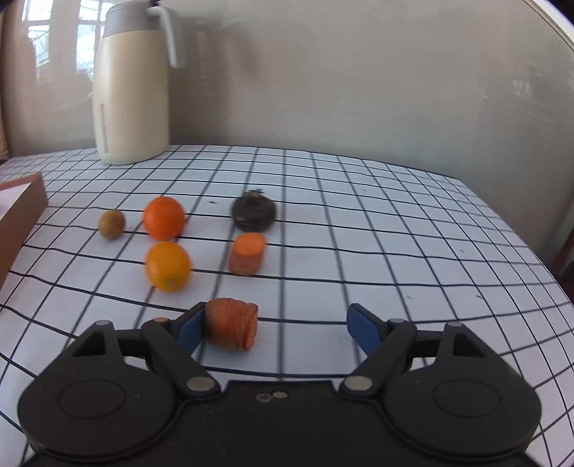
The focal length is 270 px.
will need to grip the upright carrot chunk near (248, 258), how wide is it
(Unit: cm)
About 2.5 centimetres across.
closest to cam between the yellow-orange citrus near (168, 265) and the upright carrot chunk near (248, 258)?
Going with the yellow-orange citrus.
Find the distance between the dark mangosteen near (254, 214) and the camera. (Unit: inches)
9.4 inches.
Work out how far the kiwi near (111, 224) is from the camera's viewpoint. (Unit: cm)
Estimated at 21.1 centimetres.
